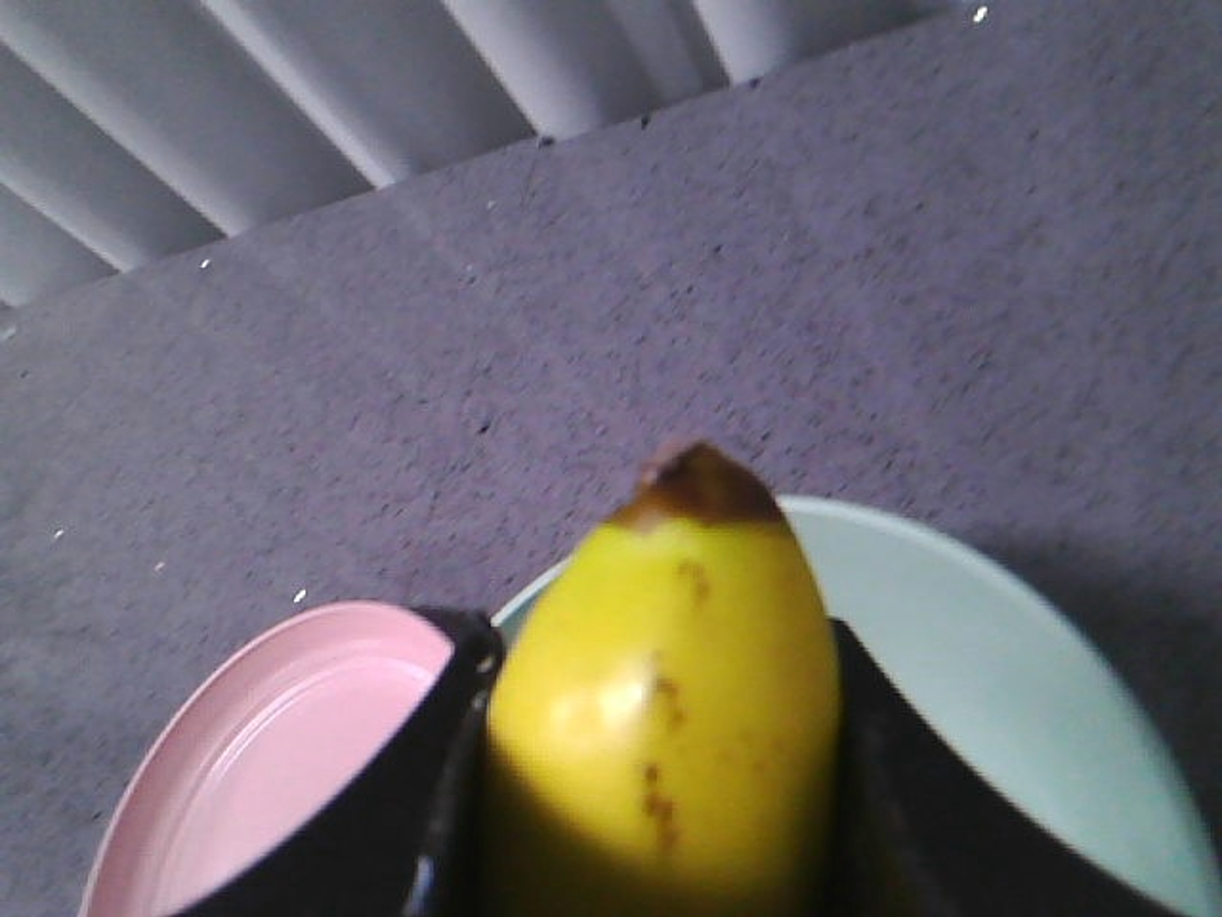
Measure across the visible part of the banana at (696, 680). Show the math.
Physical size ≈ 3.2 cm
Endpoints: (499, 680), (837, 680)
Size in pixels = 837 − 499 = 338 px
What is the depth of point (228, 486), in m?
0.546
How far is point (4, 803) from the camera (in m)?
0.492
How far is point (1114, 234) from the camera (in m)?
0.341
